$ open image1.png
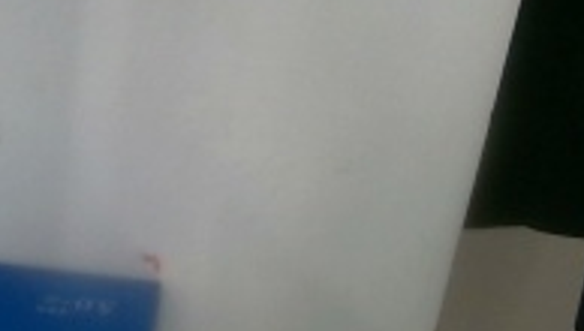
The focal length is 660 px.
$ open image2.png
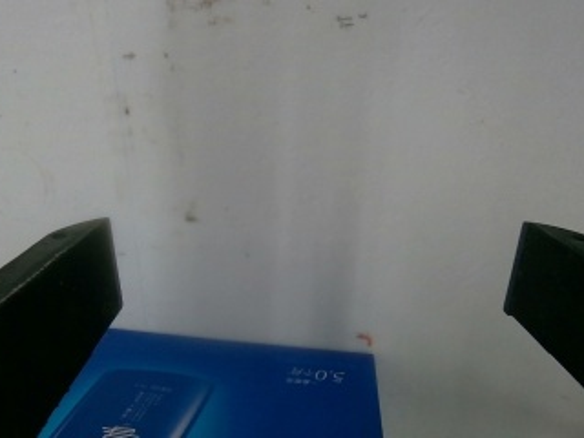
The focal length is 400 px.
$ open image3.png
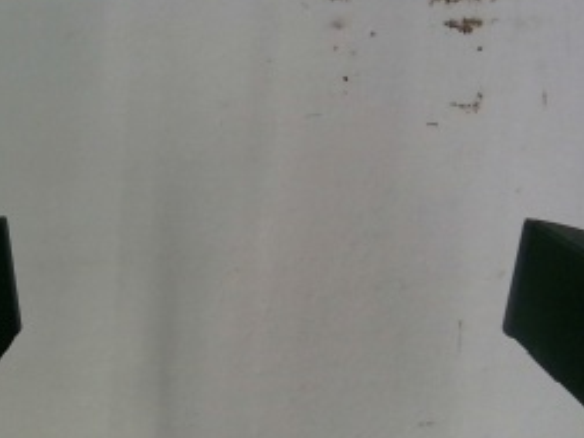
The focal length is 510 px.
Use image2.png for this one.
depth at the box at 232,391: 21.7 cm.
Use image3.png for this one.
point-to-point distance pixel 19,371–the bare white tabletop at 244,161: 12.1 cm.
